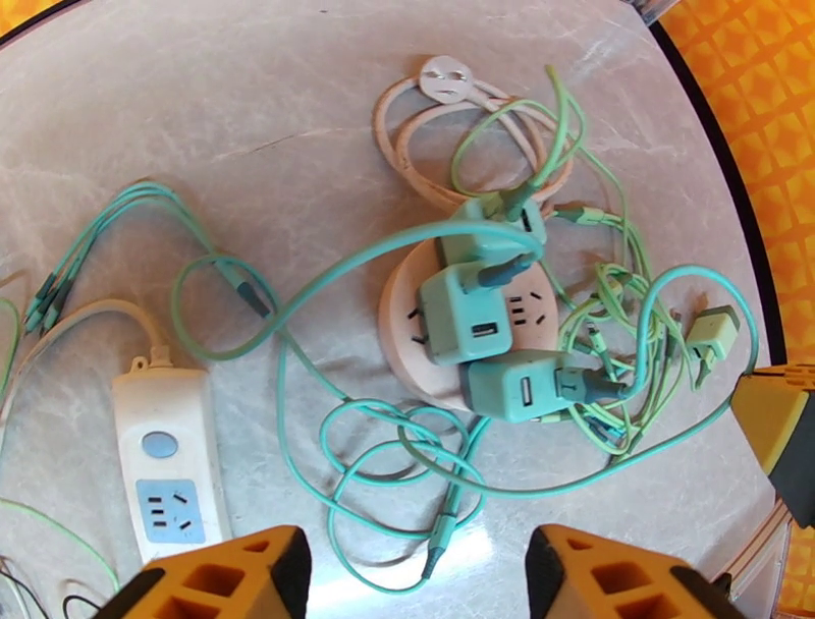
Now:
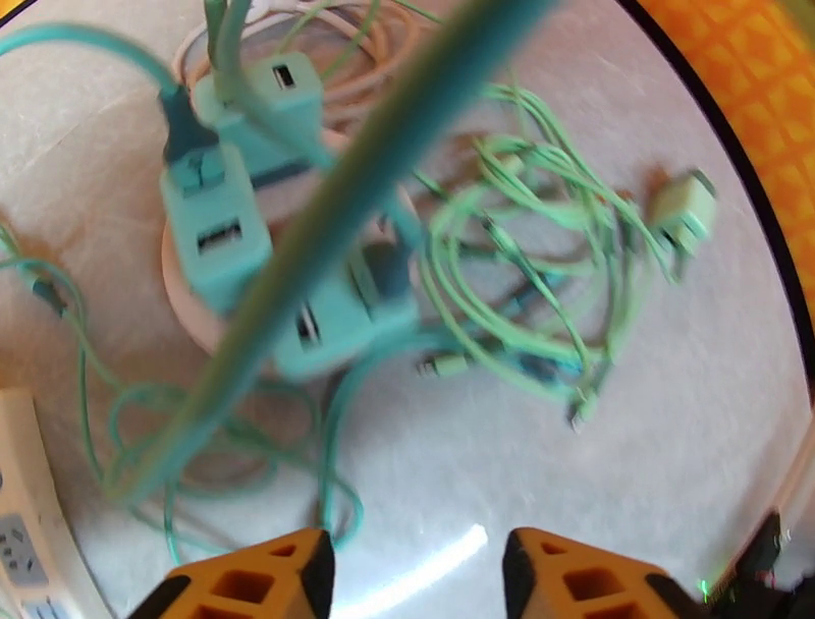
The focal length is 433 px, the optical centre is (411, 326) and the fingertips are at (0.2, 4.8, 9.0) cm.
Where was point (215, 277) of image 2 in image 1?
[479, 355]
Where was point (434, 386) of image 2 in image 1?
[534, 428]
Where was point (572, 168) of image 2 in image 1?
[649, 296]
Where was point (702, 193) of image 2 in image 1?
[729, 326]
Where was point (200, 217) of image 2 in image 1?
[473, 312]
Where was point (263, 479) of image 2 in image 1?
[412, 476]
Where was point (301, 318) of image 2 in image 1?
[527, 391]
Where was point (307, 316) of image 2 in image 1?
[529, 390]
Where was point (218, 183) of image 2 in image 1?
[485, 292]
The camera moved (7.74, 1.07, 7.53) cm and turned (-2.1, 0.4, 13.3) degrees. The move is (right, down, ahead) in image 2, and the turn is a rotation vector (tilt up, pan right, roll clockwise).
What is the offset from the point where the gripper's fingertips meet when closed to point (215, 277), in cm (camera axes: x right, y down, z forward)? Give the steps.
Match in image 1: (479, 355)
Lens distortion: small
Corrected for the turn = (479, 355) rotated by (2.1, -0.4, -13.3) degrees = (479, 323)
Disparity in x = 479 - 215 = 264 px
Pixels from centre = 479 - 411 = 68 px
Depth = (focal length * move right - pixels from centre * move ahead) / disparity = (433 * 7.74 - 68 * 7.53) / 264 = (3351.42 - 512.04) / 264 = 2839.38 / 264 = 10.8 cm
Right of the camera ≈ -5.3 cm
Down from the camera ≈ -1.3 cm
From the fingertips = (right, down, depth) - fingertips = (-5.3, -1.3, 10.8) - (0.2, 4.8, 9.0) = (-5.5, -6.1, 1.8) cm
Between the fingers? no
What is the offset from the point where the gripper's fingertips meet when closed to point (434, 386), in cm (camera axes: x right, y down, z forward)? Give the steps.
Match in image 1: (534, 428)
Lens distortion: too large to triangulate
Estimated depth ≈ 18.4 cm
Right of the camera = (x - centre x) * depth / focal length = (434 - 411) * 18.4 / 433 = 1.0 cm
Down from the camera = (y - centre y) * depth / focal length = (386 - 326) * 18.4 / 433 = 2.5 cm
From the fingertips = (right, down, depth) - fingertips = (1.0, 2.5, 18.4) - (0.2, 4.8, 9.0) = (0.8, -2.3, 9.4) cm
Between the fingers? no
